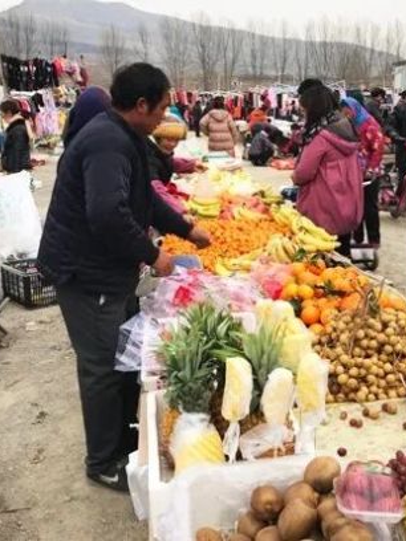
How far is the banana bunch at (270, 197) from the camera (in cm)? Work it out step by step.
Endpoints: (260, 199), (284, 199)
True size ~ 22.9 cm
Size in pixels = 284 - 260 = 24 px
Focal length ~ 720 px
Distance = focal length * true size / size in pixels = 720 * 22.9 / 24 = 687.0 cm
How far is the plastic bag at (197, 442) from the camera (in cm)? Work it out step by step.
Endpoints: (184, 412), (184, 470)
True size ~ 17.6 cm
Size in pixels = 470 - 412 = 58 px
Distance = focal length * true size / size in pixels = 720 * 17.6 / 58 = 218.5 cm
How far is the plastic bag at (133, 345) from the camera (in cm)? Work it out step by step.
Endpoints: (138, 312), (126, 372)
True size ~ 25.0 cm
Size in pixels = sqrt((138 - 126)**2 + (372 - 312)**2) = 61 px
Distance = focal length * true size / size in pixels = 720 * 25.0 / 61 = 295.1 cm
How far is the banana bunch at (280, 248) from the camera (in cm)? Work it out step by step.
Endpoints: (264, 250), (297, 250)
True size ~ 21.7 cm
Size in pixels = 297 - 264 = 33 px
Distance = focal length * true size / size in pixels = 720 * 21.7 / 33 = 473.5 cm
